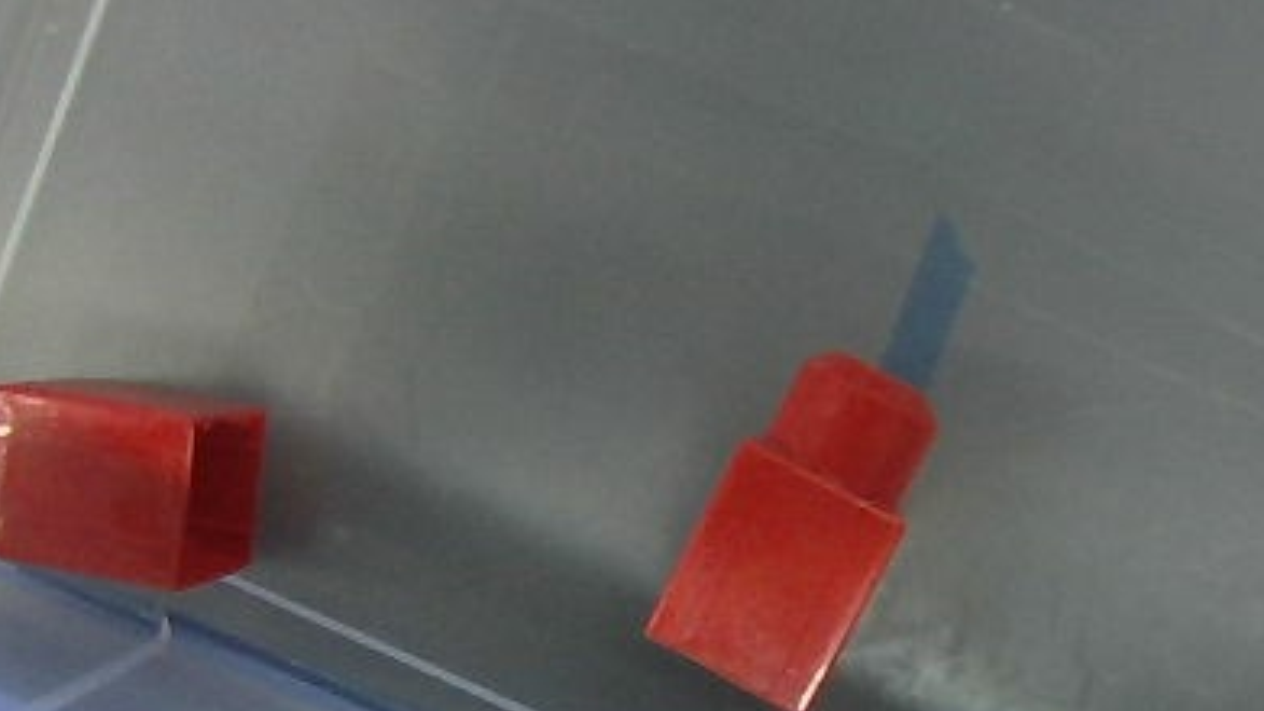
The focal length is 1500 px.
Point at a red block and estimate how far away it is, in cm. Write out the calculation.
Position in the image: (105, 479)
Opposite edges: (65, 571), (96, 383)
Apparent size = √((96 − 65)² + (571 − 383)²) = 191 px
True size ≈ 3.3 cm
Distance from the camera = focal length × true size ÷ apparent size = 1500 × 3.3 ÷ 191 = 25.9 cm
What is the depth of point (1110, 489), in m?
0.279
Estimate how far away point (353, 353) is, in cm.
28.8
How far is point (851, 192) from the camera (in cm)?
27.8
